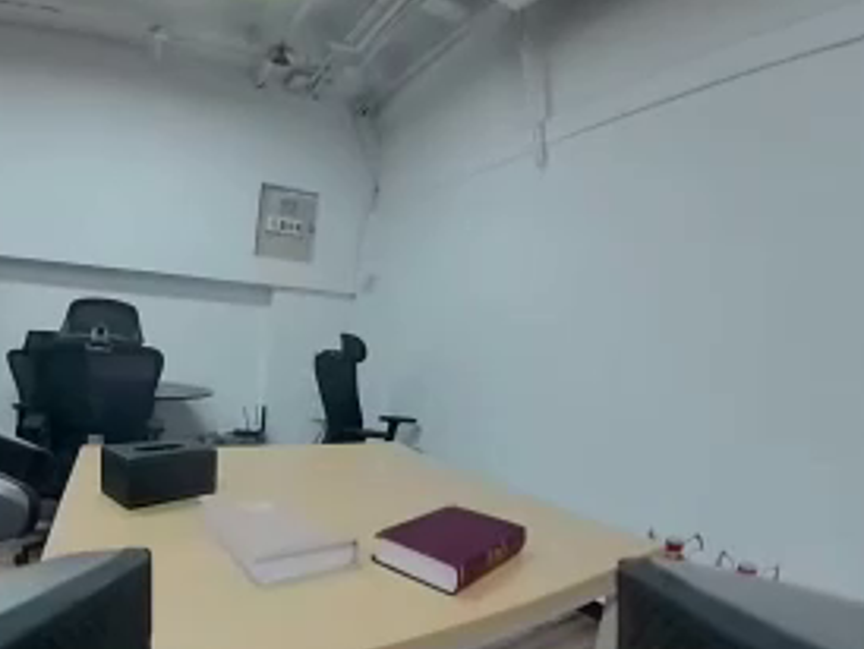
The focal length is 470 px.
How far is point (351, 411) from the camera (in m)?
2.802
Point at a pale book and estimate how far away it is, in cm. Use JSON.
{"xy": [285, 540], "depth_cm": 64.8}
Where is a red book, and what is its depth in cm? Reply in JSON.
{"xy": [446, 549], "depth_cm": 64.3}
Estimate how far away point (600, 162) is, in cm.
186.9
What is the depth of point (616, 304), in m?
1.780
